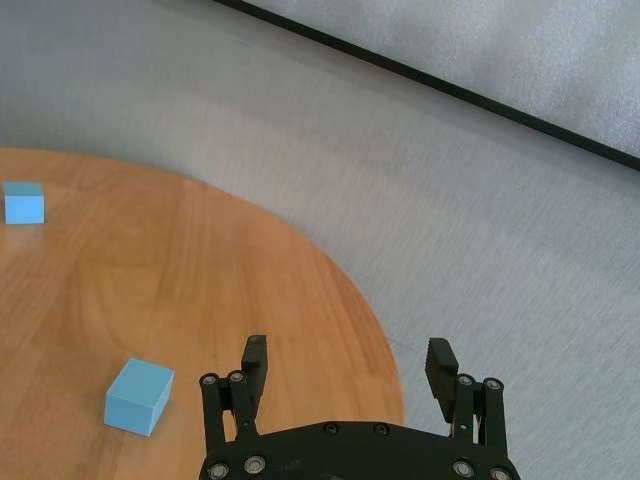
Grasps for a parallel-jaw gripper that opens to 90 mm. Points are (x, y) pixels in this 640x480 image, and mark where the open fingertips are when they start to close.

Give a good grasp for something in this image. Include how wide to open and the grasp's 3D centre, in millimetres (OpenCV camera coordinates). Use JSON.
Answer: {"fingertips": [[99, 392], [179, 418]], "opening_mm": 55, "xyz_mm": [-119, 108, 258]}

